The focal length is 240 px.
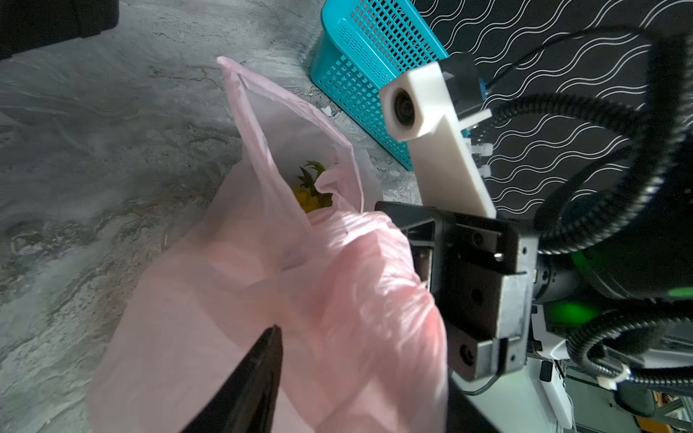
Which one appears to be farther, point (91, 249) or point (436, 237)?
point (91, 249)

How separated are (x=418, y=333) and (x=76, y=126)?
0.317m

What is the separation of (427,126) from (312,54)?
0.375m

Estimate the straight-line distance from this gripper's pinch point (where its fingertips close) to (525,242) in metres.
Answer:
0.089

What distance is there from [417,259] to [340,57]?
0.971 feet

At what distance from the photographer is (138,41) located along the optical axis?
263mm

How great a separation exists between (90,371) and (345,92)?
1.345 ft

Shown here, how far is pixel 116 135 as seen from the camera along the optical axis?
235mm

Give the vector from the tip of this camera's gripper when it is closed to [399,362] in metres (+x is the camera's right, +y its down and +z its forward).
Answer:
(0.018, -0.005, -0.020)

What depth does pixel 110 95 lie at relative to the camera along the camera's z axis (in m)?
0.238

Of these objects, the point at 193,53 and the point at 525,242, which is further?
the point at 193,53

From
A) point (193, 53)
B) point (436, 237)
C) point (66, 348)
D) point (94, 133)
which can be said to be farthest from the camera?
point (193, 53)

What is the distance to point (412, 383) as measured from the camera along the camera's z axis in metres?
0.072

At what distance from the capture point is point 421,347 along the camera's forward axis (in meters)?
0.075

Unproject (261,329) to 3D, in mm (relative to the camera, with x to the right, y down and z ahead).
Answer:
(-56, 82, 170)

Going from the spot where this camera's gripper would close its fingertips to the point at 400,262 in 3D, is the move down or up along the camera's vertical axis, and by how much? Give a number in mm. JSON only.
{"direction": "up", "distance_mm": 29}

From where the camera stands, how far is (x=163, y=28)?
282mm

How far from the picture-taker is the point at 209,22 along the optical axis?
12.58 inches

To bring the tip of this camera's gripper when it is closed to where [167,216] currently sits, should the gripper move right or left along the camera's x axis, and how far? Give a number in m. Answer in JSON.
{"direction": "left", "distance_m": 0.176}

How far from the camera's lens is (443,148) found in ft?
0.443

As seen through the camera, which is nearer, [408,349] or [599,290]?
[408,349]

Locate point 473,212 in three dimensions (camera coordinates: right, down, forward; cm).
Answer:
(7.4, 0.4, 13.6)

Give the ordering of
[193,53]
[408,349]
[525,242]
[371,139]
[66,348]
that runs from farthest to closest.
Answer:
[371,139] → [193,53] → [66,348] → [525,242] → [408,349]

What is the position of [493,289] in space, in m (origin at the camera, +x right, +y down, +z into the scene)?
(0.069, 0.036, 0.109)

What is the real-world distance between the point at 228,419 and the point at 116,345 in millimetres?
231

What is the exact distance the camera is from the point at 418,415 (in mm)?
68
